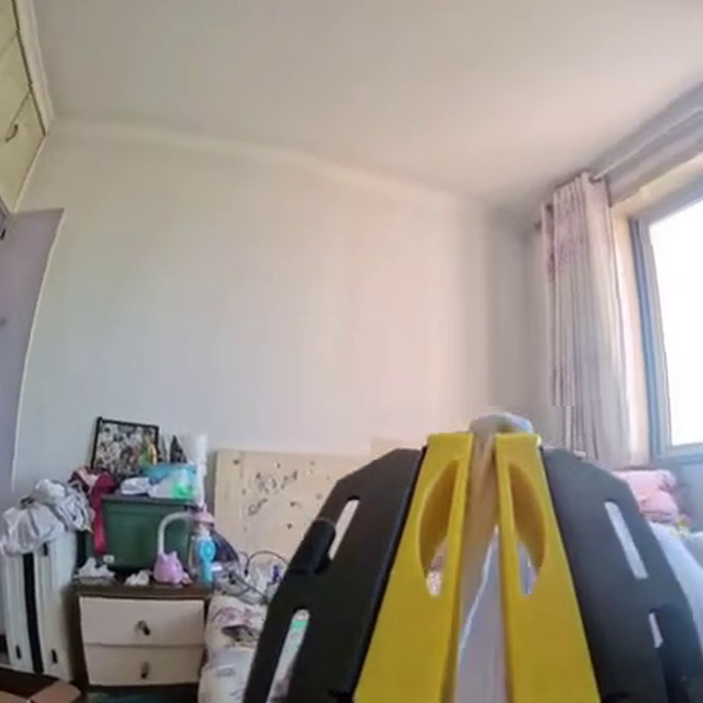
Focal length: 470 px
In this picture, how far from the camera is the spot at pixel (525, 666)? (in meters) The distance between the lens and the spot at pixel (525, 666) is 0.06 m.
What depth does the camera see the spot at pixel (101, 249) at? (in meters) Looking through the camera, the spot at pixel (101, 249) is about 2.55 m away.
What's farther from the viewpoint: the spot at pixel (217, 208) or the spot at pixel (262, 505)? Out of the spot at pixel (217, 208) and the spot at pixel (262, 505), the one further from the camera is the spot at pixel (217, 208).
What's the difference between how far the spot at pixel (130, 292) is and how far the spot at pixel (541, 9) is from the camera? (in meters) The offset in depth of the spot at pixel (130, 292) relative to the spot at pixel (541, 9) is 0.73 m.
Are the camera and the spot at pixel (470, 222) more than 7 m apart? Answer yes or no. no
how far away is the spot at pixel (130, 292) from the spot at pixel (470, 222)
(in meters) The spot at pixel (470, 222) and the spot at pixel (130, 292) sit about 2.24 m from each other.
